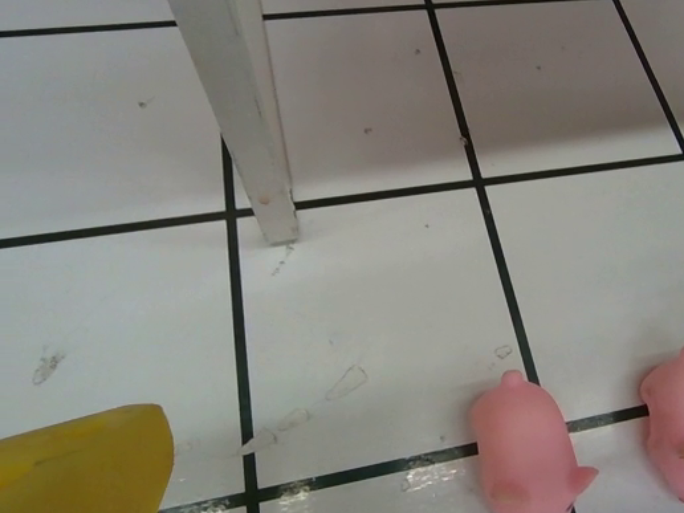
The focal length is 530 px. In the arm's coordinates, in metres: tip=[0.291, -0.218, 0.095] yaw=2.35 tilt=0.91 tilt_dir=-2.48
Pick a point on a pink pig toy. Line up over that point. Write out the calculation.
Pink pig toy: at (532, 476)
Spot straight below the gripper: (390, 457)
Error right in the picture ≈ 0.040 m
Error up in the picture ≈ -0.007 m
Picture right, in the arm's axes = (cos(yaw), sin(yaw)) = (cos(2.35), sin(2.35)) = (-0.703, 0.711)
Picture up, in the arm's axes = (-sin(yaw), cos(yaw)) = (-0.711, -0.703)
Move = error right · picture right + error up · picture up = 0.040 · (-0.703, 0.711) + (-0.007) · (-0.711, -0.703) = (-0.023, 0.033) m
Goal = tip + move = (0.291, -0.218) + (-0.023, 0.033) = (0.268, -0.185) m
Length of the move = √((-0.023)² + 0.033²) = 0.040 m
Lined up already (within 0.02 m)? 0.040 ≥ 0.02, so no
